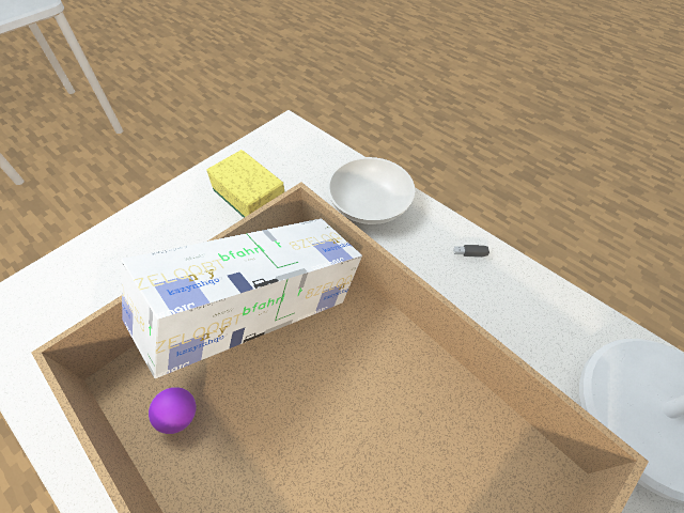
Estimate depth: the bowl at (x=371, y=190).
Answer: About 55.6 centimetres
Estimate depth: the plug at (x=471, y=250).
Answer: About 49.2 centimetres
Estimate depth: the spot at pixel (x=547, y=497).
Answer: About 35.0 centimetres
